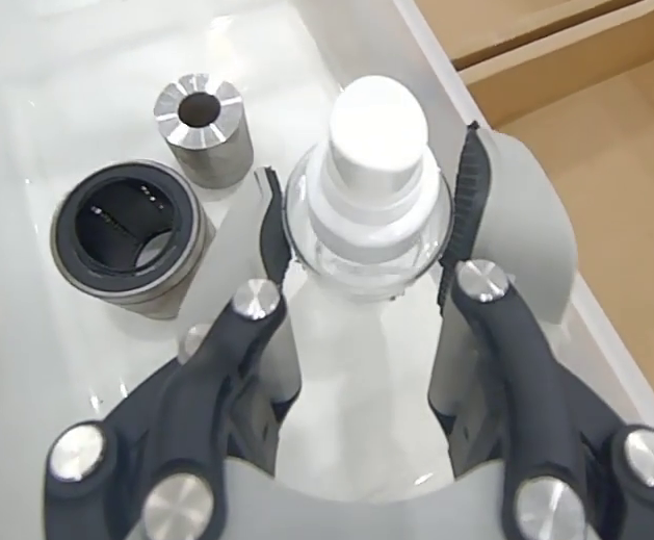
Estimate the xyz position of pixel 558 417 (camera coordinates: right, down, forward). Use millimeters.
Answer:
(32, 20, 70)

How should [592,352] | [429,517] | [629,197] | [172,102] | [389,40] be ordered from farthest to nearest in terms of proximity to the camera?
[629,197], [172,102], [389,40], [592,352], [429,517]

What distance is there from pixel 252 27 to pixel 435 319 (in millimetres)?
197

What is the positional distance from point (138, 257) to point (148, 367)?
0.051 m

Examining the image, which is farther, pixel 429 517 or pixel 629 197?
pixel 629 197

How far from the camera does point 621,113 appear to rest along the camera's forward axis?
273 mm

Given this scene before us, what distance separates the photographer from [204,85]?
21.7cm

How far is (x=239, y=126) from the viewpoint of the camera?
21.5cm

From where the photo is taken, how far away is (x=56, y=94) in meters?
0.267

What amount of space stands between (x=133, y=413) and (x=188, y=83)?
172 millimetres

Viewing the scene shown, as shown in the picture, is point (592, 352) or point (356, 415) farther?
point (356, 415)

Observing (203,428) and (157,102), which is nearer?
(203,428)

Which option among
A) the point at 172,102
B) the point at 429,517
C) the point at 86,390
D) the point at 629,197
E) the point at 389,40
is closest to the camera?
the point at 429,517

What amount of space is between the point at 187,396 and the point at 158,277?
11.3 centimetres

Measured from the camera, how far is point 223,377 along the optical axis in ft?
0.267

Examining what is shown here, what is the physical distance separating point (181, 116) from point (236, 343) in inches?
6.46

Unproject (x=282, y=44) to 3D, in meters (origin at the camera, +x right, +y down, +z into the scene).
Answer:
(-0.030, -0.133, 0.278)

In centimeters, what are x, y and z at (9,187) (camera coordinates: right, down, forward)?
(-15.6, -4.1, 25.3)

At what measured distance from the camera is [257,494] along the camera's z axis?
6.8 cm

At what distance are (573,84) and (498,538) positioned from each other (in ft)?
0.895

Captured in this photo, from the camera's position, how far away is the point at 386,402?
0.246 m

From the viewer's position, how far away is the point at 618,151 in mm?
269

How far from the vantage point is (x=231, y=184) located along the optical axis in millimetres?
258
